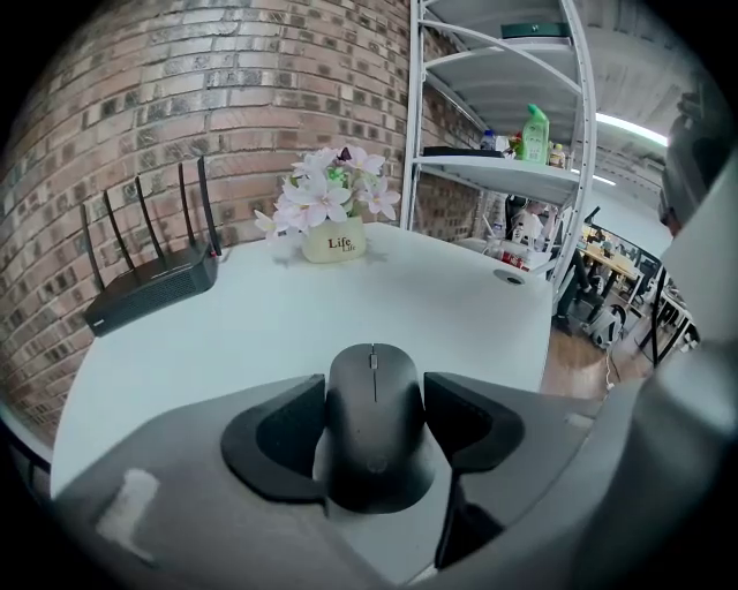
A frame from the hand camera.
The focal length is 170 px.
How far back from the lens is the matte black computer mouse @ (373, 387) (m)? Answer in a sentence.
The matte black computer mouse @ (373, 387) has a depth from the camera of 0.088 meters.

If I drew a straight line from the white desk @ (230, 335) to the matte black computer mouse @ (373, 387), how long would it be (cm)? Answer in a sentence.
In the real scene, the white desk @ (230, 335) and the matte black computer mouse @ (373, 387) are separated by 15.6 centimeters, point to point.

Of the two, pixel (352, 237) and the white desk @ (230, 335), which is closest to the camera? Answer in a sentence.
Of pixel (352, 237) and the white desk @ (230, 335), the shallower in depth is the white desk @ (230, 335).

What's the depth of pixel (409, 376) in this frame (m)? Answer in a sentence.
The distance between the lens and pixel (409, 376) is 0.096 meters.

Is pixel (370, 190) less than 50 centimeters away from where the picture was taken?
yep

